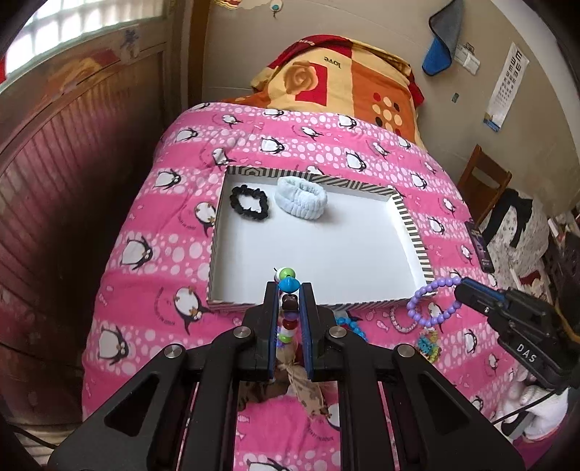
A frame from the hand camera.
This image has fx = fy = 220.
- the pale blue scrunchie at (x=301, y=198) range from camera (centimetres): 33
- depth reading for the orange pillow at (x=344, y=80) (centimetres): 53
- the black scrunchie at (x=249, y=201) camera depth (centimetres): 35
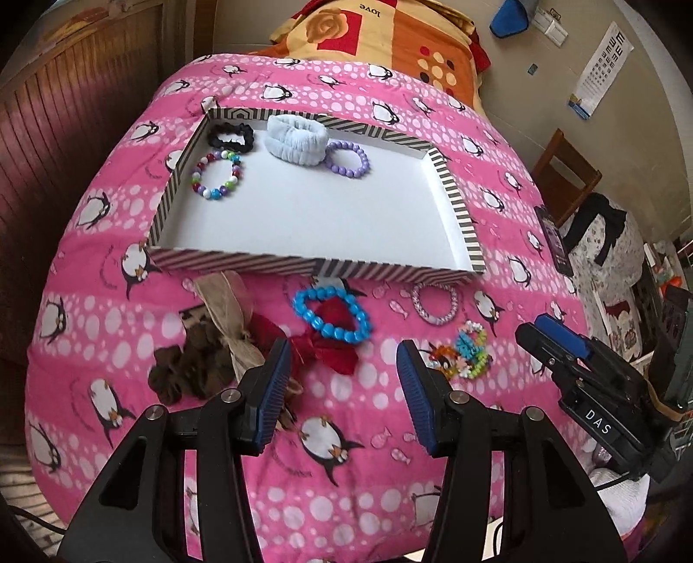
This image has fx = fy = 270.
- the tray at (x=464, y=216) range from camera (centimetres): 30
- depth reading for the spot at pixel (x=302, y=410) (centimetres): 19
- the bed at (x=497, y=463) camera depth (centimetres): 21
